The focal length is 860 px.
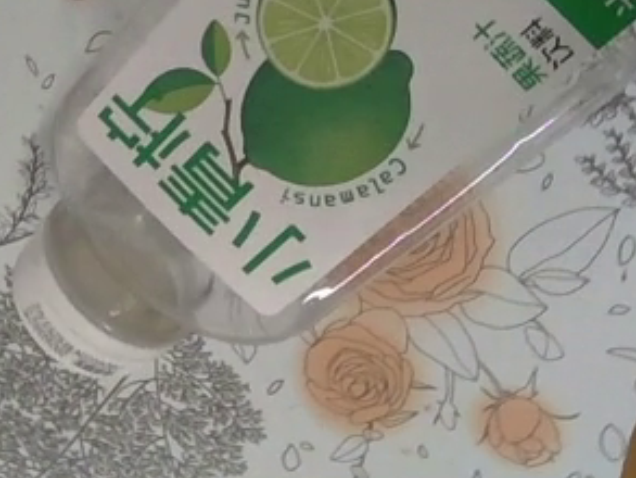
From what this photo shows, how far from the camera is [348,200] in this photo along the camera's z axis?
148 mm

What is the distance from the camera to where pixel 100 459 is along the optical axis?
0.250 meters

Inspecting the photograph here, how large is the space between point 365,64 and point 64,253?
0.242 ft

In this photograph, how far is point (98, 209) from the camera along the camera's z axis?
16.3cm

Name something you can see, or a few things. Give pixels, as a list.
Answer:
- clear lime-labelled bottle [391, 40]

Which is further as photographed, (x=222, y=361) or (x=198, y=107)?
(x=222, y=361)

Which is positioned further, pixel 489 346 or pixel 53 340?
pixel 489 346

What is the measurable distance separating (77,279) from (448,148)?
0.254 feet

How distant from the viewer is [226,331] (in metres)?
0.166

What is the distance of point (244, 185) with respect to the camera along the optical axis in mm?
150

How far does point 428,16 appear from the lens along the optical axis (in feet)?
0.429

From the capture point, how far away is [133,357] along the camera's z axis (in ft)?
0.594

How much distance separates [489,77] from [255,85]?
0.038 metres

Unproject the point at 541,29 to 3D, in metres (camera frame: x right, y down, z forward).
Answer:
(0.033, -0.031, 0.129)

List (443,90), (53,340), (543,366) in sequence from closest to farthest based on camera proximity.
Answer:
1. (443,90)
2. (53,340)
3. (543,366)

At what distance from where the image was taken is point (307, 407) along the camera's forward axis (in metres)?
0.224

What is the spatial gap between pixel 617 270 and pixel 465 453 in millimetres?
61

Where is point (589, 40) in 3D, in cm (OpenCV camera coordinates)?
(4.0, -2.9, 12.8)
